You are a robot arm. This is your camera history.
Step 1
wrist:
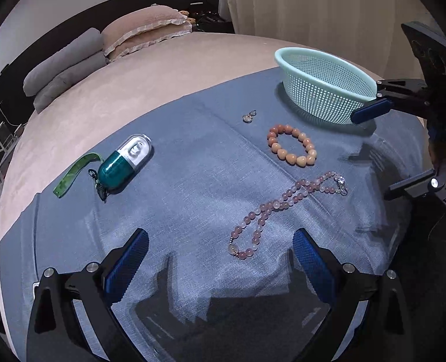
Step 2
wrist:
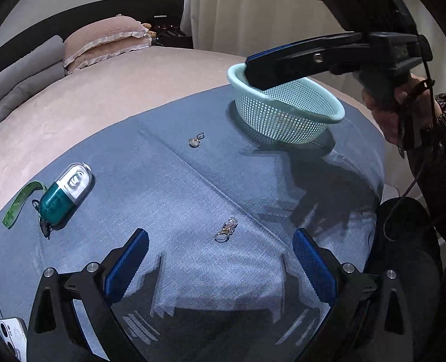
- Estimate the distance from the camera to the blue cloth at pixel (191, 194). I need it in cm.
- roughly 17.6 centimeters
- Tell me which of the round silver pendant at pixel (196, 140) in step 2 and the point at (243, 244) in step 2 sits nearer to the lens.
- the point at (243, 244) in step 2
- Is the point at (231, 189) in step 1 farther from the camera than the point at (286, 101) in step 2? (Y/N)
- N
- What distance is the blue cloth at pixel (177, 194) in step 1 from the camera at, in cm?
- roughly 17.9 centimeters
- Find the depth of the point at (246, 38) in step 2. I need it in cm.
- roughly 105.6 centimeters
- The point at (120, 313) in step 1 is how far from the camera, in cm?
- roughly 10.7 centimeters
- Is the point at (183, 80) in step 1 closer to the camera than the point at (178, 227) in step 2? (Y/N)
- N
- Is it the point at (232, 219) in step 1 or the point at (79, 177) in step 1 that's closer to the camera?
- the point at (232, 219) in step 1
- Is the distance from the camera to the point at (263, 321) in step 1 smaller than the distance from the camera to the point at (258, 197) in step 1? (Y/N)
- Y
